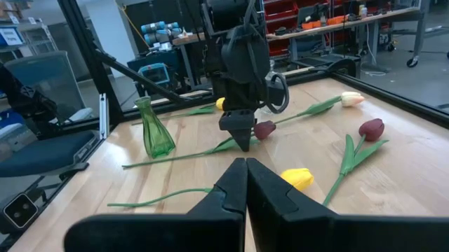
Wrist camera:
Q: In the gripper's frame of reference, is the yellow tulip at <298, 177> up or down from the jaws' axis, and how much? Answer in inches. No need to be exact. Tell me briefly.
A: Go 5 inches down.
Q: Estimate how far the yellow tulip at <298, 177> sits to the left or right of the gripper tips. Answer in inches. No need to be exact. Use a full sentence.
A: The arm's lateral step to align the jaws with the yellow tulip at <298, 177> is 3 inches right.
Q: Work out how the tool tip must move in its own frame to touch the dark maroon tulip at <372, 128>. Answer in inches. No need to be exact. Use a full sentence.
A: The gripper should go 9 inches right, 3 inches down and 10 inches forward.
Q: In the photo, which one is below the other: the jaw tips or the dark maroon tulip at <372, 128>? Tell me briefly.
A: In the photo, the jaw tips are below the dark maroon tulip at <372, 128>.
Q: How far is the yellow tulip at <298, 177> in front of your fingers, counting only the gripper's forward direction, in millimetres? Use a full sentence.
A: The fingertips would draw level with the yellow tulip at <298, 177> after a forward move of 165 millimetres.
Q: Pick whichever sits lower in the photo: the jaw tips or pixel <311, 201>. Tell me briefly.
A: In the photo, pixel <311, 201> appears lower than the jaw tips.
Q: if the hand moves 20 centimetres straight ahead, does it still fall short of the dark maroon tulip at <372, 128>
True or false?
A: true
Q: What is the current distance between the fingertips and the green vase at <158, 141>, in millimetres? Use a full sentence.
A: Distance from the claw tips to the green vase at <158, 141> is estimated at 417 millimetres.
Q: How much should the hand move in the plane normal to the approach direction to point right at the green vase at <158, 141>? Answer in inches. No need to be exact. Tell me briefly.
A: The gripper should go 6 inches left and 6 inches down.
